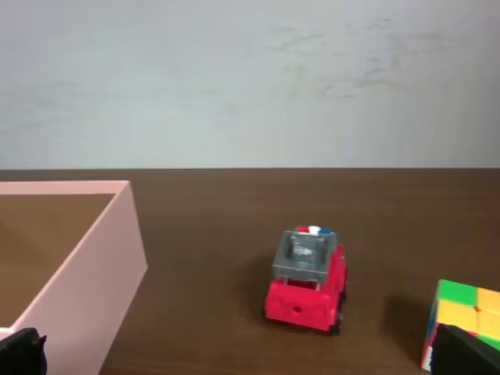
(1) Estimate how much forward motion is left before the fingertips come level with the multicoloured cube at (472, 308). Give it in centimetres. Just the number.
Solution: 13.8
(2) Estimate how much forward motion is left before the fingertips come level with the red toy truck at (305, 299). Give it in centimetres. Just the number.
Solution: 16.3
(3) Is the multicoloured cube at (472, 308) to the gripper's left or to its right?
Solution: right
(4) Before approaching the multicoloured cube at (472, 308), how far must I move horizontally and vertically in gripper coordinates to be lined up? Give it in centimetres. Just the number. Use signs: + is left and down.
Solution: (-16.8, 10.0)
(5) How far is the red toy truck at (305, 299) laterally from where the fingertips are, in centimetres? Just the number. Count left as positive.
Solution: -5.8
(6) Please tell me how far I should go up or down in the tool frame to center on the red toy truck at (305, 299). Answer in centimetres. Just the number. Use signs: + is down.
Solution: 11.1
